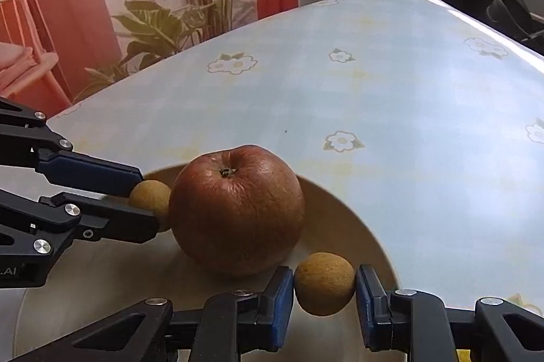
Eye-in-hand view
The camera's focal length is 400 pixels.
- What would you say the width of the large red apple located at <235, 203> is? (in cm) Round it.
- 6 cm.
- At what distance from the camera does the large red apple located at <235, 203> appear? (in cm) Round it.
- 16 cm.
